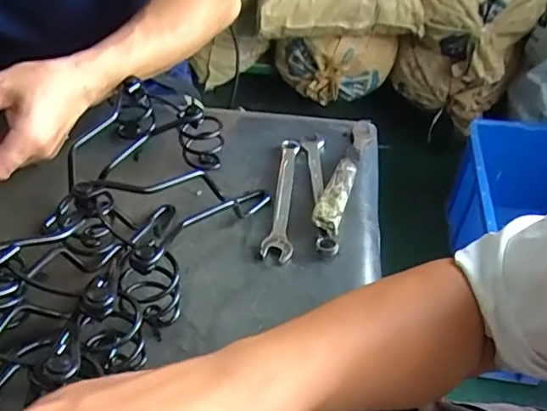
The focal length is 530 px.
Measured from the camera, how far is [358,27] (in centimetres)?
153.2

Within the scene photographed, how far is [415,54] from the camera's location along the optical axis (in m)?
1.564

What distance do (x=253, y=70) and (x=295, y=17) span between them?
0.353 meters

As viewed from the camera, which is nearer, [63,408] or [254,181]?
[63,408]

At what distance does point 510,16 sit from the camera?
136.0cm

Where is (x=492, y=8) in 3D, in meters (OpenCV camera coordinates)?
(0.545, -0.491, 1.319)

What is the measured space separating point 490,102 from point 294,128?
3.812 ft

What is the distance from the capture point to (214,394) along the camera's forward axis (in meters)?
0.227

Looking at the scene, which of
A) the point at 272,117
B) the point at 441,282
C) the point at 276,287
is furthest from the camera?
the point at 272,117

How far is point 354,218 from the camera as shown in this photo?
49.2cm

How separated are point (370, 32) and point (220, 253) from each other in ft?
4.151

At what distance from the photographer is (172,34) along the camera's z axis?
22.29 inches

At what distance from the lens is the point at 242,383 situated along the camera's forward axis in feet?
0.773

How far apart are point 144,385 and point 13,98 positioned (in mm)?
336

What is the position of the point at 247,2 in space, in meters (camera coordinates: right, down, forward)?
(-0.073, -0.559, 1.476)

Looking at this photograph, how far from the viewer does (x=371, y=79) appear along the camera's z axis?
1.590 meters

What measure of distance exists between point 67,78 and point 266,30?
106.3 cm

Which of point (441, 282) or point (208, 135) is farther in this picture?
point (208, 135)

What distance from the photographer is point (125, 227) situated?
45.8 cm

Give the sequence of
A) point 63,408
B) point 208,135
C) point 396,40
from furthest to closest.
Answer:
point 396,40 > point 208,135 > point 63,408

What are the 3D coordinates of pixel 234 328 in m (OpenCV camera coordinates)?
(-0.030, 0.095, 0.412)

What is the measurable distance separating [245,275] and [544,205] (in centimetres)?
122.7

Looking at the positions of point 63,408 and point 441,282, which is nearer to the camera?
point 63,408
